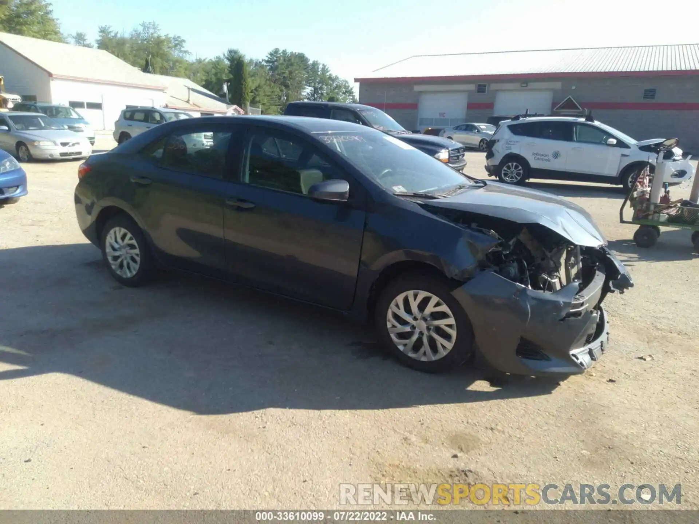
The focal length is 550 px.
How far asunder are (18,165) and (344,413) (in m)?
8.98

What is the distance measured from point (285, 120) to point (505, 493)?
3.48m

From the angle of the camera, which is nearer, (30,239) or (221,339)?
(221,339)

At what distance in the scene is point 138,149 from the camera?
18.1 ft

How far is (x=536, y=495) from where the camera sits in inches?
113

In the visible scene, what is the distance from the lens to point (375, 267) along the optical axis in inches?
162

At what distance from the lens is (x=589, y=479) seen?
118 inches

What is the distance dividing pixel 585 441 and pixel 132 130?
2166 cm

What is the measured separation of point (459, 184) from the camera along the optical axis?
16.3ft

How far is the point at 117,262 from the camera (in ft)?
18.7

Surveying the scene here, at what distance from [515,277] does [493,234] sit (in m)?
0.34

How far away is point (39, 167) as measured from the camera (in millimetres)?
15562

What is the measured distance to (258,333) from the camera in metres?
4.73

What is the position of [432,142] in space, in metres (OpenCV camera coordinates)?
(1.88, -2.69, 12.30)

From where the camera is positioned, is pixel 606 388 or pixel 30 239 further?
pixel 30 239

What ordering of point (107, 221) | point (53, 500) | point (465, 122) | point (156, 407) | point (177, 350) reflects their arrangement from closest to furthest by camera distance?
point (53, 500) → point (156, 407) → point (177, 350) → point (107, 221) → point (465, 122)

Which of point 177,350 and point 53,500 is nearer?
point 53,500

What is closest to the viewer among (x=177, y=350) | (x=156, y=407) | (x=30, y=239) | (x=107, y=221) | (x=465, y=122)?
(x=156, y=407)

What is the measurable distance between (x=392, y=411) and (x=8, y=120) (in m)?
17.3

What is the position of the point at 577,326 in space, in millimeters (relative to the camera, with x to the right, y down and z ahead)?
(1559, 440, 3732)

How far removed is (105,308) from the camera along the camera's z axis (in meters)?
5.17

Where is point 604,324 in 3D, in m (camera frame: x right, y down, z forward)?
(1.98, 0.49, 4.25)

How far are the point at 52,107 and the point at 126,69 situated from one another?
25.6m
